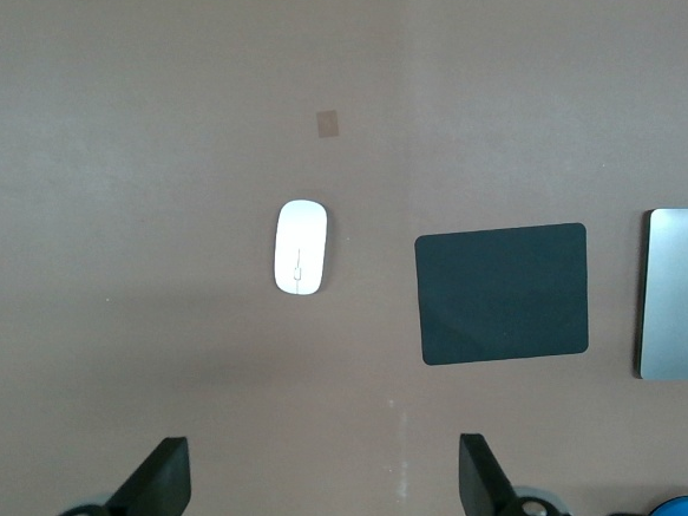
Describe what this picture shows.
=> A white computer mouse, a dark rectangular mat and part of a silver object lie on a plain brownish-grey surface, with two black gripper fingers and a bit of something blue at the bottom edge.
Estimate the camera's range to the table at x=321, y=448. (in cm) Number only.
=> 58.2
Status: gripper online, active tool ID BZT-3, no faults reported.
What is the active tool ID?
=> BZT-3
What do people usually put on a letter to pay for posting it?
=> A postage stamp
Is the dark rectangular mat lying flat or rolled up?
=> The mat is lying flat.
Check whether point x=413, y=108 lies at a greater depth than point x=463, y=500.
=> Yes.
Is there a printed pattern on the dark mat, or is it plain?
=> The dark mat is plain, with no printed pattern.
